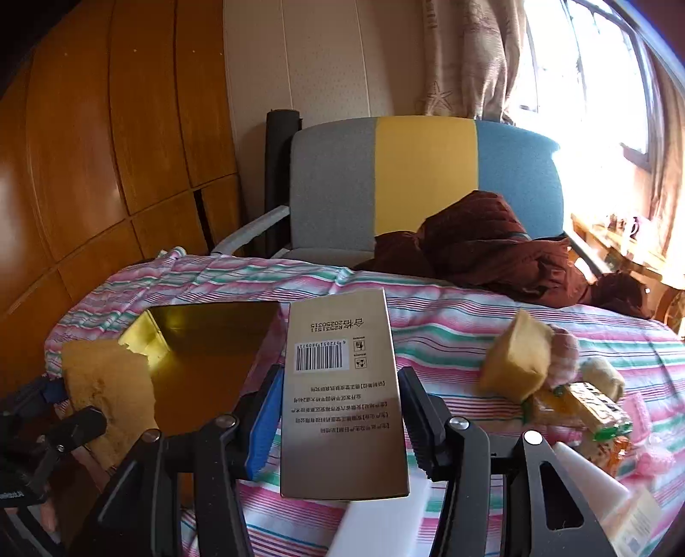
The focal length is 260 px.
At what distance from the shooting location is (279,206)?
107.4 centimetres

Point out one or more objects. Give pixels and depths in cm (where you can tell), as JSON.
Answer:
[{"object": "striped tablecloth", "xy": [450, 326], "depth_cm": 34.8}, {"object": "barcode", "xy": [322, 355], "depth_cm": 11.3}, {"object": "dark red garment", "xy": [484, 244], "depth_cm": 37.1}, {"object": "sponge", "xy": [107, 386]}, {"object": "chair", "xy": [424, 180], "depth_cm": 83.5}, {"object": "gold box", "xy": [206, 343], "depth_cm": 36.5}]

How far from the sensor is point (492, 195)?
0.435m

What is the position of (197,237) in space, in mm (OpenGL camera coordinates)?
(-731, 322, -1166)

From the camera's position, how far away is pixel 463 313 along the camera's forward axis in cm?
36.9

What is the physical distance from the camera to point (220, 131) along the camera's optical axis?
112.4 centimetres

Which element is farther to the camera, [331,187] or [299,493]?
[331,187]

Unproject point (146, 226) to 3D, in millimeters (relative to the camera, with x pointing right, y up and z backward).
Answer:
(-833, 321, -866)

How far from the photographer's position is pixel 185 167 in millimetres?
986

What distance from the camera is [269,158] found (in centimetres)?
108.0

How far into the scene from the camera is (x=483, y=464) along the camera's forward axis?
2.18 inches

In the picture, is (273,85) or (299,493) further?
(273,85)

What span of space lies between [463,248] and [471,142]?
622 millimetres

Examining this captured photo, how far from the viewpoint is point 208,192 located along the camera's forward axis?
3.796ft

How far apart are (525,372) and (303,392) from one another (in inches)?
9.04

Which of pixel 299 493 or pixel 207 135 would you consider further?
pixel 207 135

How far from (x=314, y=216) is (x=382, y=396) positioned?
103.1cm

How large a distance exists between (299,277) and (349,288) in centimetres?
9.5
